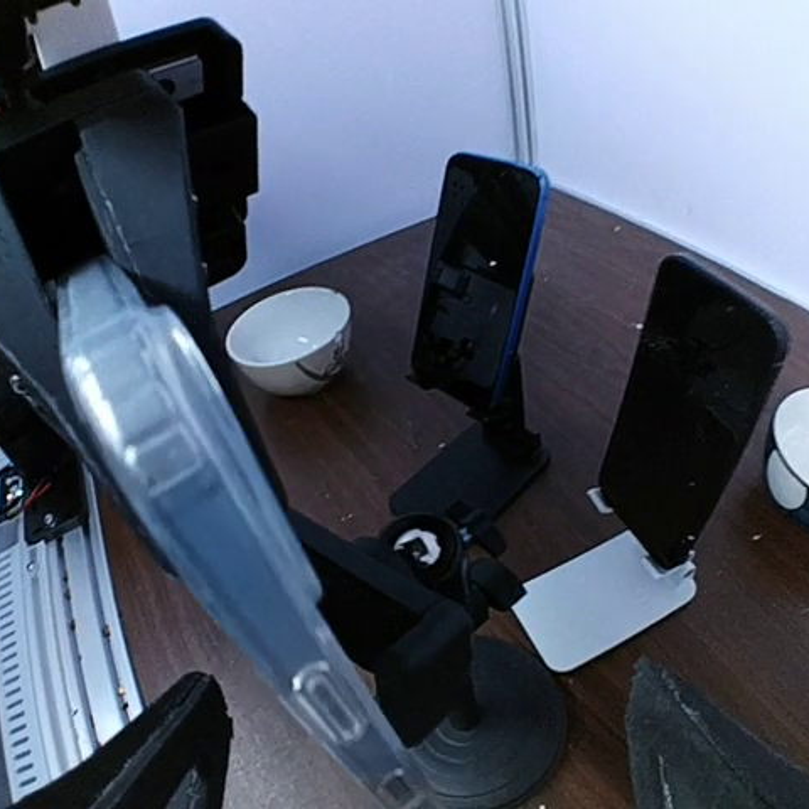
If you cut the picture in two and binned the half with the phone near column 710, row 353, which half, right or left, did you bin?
right
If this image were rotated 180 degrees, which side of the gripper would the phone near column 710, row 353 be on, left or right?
left
